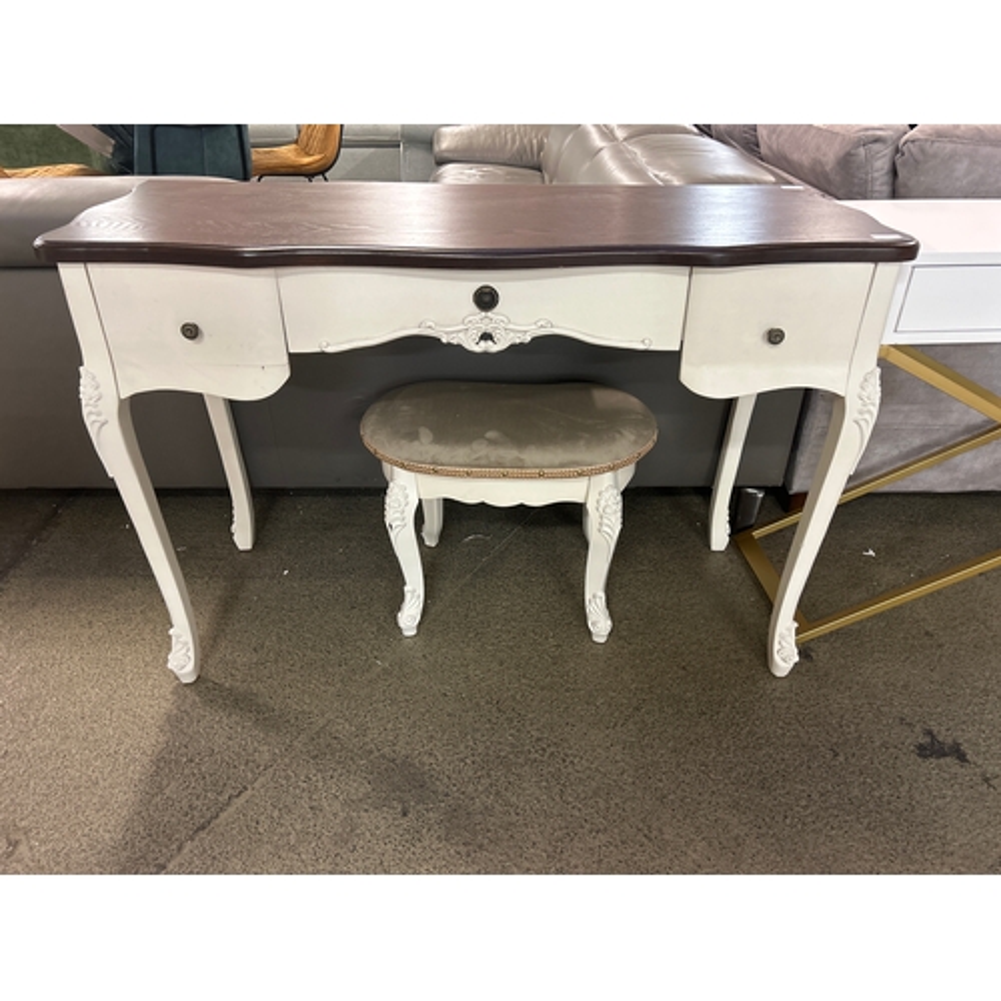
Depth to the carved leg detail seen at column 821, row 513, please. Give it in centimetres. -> The range from the camera to the carved leg detail seen at column 821, row 513 is 167.4 cm.
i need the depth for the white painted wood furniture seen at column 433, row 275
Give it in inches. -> Looking through the camera, the white painted wood furniture seen at column 433, row 275 is about 56.9 in away.
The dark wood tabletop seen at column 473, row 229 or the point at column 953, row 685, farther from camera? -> Between the dark wood tabletop seen at column 473, row 229 and the point at column 953, row 685, the one lying at greater depth is the point at column 953, row 685.
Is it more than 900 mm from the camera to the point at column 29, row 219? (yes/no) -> Yes
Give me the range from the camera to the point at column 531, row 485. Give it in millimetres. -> The distance between the lens and the point at column 531, row 485 is 1709 mm.
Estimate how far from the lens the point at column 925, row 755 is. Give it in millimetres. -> In this image, the depth of the point at column 925, row 755 is roughly 1695 mm.
